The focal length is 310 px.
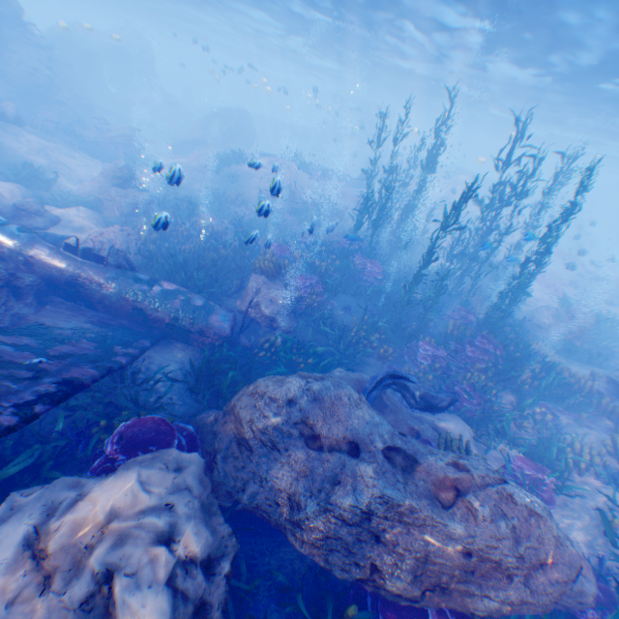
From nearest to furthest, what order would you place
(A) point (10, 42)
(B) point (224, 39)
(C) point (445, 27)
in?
1. (C) point (445, 27)
2. (A) point (10, 42)
3. (B) point (224, 39)

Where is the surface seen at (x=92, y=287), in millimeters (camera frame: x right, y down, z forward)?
(-5755, -577, 8203)

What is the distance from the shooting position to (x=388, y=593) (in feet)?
15.1

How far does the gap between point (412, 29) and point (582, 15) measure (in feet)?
31.4

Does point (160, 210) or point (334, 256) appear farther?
point (160, 210)

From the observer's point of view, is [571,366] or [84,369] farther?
[571,366]

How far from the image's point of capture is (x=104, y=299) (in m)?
8.28

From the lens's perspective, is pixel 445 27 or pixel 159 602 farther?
pixel 445 27

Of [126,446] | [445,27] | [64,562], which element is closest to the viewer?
[64,562]

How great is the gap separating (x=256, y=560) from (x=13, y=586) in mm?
3305

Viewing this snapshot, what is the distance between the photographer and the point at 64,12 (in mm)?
60625

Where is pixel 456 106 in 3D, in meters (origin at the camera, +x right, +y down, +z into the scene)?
(17.90, -24.59, 37.56)

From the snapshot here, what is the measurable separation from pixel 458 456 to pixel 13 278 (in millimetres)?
10276

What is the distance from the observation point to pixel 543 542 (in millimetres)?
4508

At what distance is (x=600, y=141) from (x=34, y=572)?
49.9 m

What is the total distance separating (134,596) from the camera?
2.94 m

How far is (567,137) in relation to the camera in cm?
3609

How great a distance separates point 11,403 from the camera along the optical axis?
3.97 m

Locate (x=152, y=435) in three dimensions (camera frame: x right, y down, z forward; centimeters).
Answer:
(-275, 221, 542)

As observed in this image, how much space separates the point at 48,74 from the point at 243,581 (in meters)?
31.6

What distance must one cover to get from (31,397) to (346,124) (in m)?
49.2

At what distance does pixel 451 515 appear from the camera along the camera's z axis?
15.1 ft

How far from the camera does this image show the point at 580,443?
873 centimetres
